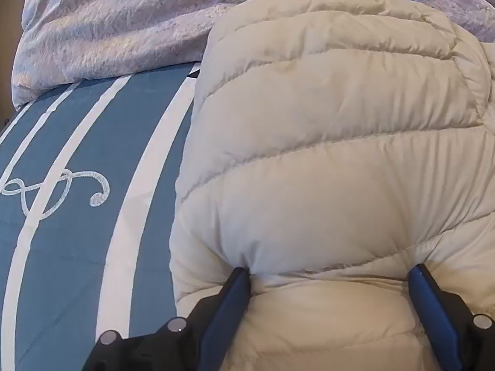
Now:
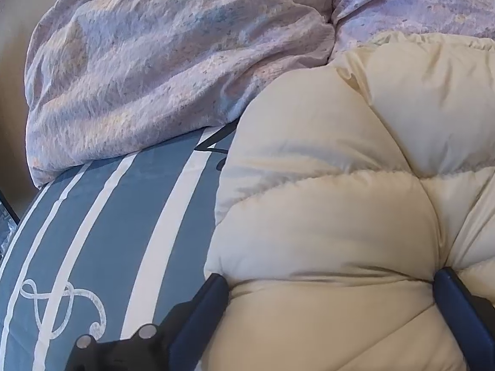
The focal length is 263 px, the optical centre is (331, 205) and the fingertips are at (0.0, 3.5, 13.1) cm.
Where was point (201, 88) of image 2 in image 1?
[204, 28]
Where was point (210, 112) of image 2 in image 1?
[203, 49]
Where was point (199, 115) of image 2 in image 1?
[195, 50]
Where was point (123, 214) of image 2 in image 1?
[124, 115]
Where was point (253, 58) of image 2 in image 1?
[248, 12]
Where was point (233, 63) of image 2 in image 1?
[232, 14]
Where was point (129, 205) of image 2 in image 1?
[130, 109]
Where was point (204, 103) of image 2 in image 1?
[201, 41]
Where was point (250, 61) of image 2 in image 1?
[246, 14]
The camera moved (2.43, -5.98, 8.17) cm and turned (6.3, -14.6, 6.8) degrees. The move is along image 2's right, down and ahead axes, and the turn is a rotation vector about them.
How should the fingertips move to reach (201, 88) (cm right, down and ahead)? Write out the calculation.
In image 1: (204, 28)
Lens distortion: too large to triangulate
Depth ≈ 25.8 cm
Right of the camera ≈ -15.2 cm
Down from the camera ≈ -13.7 cm
From the fingertips = (right, down, depth) - fingertips = (-15.2, -13.7, 25.8) - (0.0, 3.5, 13.1) = (-15.2, -17.2, 12.7) cm
Between the fingers? no
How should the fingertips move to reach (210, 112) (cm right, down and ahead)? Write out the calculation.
In image 1: (203, 49)
Lens distortion: too large to triangulate
Depth ≈ 28.8 cm
Right of the camera ≈ -15.1 cm
Down from the camera ≈ -11.5 cm
From the fingertips = (right, down, depth) - fingertips = (-15.1, -11.5, 28.8) - (0.0, 3.5, 13.1) = (-15.1, -15.0, 15.7) cm
Between the fingers? no
